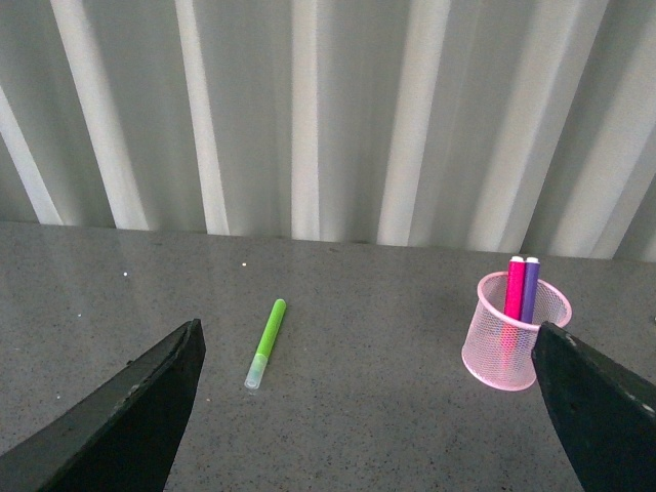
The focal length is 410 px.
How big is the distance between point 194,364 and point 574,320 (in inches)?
22.82

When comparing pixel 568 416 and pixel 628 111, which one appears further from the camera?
pixel 628 111

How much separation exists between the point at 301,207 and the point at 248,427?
0.367 m

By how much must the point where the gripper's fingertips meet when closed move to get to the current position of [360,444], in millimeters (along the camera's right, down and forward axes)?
(21, 156, 273)

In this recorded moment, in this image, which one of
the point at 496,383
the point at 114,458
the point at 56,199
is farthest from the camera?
the point at 56,199

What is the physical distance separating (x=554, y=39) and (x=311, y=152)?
0.341 metres

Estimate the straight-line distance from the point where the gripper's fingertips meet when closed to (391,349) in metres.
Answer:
0.396

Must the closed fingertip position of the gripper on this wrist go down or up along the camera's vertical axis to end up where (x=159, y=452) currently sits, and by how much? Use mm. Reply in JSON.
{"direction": "down", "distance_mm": 18}

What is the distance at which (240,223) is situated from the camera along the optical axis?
27.31 inches

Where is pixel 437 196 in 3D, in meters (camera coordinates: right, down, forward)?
(0.175, -0.089, 0.653)

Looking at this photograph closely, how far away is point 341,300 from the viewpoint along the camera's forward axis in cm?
55.5

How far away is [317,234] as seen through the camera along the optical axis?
26.67 inches

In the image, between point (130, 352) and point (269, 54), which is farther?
point (269, 54)

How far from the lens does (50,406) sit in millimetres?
395

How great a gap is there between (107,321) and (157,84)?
34.3cm

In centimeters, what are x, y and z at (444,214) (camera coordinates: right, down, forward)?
(19.7, -6.3, 69.1)

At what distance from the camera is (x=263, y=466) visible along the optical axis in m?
0.353

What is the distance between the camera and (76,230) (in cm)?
69.0

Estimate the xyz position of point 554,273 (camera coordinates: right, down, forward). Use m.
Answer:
(0.356, 0.033, 0.638)

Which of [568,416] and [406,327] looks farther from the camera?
[406,327]

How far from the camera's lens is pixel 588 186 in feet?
2.064

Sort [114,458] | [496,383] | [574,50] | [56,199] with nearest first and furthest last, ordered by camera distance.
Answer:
[114,458], [496,383], [574,50], [56,199]

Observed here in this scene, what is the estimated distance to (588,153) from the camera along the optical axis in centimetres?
61.4

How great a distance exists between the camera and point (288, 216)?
2.298 feet

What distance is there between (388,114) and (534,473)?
1.547 ft

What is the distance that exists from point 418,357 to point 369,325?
7.4 cm

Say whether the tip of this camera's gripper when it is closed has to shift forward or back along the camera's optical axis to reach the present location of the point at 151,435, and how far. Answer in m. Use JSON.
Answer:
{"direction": "back", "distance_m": 0.026}
